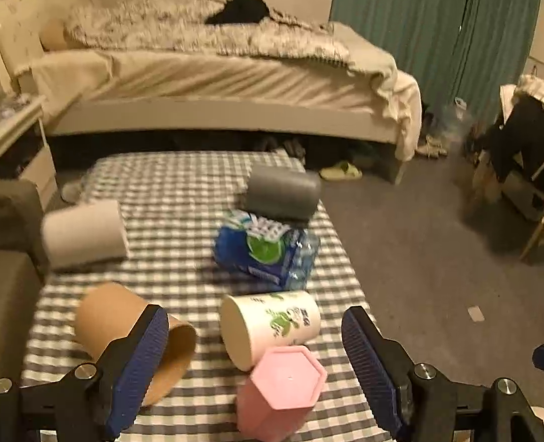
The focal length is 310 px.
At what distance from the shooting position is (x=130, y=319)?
21.2 centimetres

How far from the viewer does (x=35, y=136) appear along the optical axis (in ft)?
3.230

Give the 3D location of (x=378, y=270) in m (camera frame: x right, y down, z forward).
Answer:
(0.408, 0.187, 1.120)

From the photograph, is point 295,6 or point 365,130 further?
point 295,6

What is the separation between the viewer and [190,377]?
10.19 inches

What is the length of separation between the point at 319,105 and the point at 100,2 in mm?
2166

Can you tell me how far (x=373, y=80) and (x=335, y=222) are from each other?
2.206 ft

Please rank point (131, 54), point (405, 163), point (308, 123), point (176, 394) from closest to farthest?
1. point (176, 394)
2. point (131, 54)
3. point (308, 123)
4. point (405, 163)

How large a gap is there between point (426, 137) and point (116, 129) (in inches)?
84.71

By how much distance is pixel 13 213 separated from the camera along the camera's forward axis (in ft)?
1.712

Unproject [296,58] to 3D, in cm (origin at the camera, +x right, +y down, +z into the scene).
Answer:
(11.1, -67.9, 116.6)

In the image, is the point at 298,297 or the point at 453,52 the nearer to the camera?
the point at 298,297

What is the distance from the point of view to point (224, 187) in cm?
49.7

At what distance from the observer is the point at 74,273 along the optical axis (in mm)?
317

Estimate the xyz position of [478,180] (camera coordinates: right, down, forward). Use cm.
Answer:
(126.2, -25.4, 156.9)

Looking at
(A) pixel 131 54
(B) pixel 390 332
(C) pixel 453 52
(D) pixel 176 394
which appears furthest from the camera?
(C) pixel 453 52

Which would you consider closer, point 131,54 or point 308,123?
point 131,54

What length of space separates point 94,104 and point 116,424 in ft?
4.443

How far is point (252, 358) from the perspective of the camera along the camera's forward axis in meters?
0.236

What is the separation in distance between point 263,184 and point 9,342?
2.045ft

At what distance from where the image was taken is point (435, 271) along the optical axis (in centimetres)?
116.2

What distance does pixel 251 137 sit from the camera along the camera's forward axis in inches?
61.59

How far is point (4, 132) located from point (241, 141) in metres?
1.130
